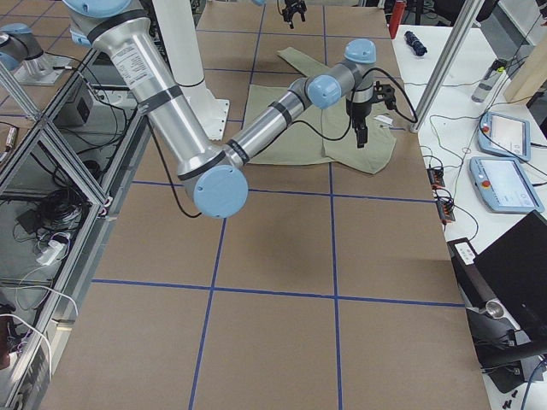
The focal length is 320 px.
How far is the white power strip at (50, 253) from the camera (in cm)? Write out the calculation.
True size: about 16.2 cm
Opposite edges: (41, 264), (58, 242)
Apparent size = sqrt((58 - 41)^2 + (264 - 242)^2) = 28 px
Depth = focal length * true size / apparent size = 320 * 16.2 / 28 = 185.1 cm
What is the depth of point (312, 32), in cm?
196.2
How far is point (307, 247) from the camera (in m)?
1.105
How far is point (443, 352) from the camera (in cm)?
91.3
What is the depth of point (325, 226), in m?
1.154
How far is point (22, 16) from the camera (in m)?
2.088
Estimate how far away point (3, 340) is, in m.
1.549
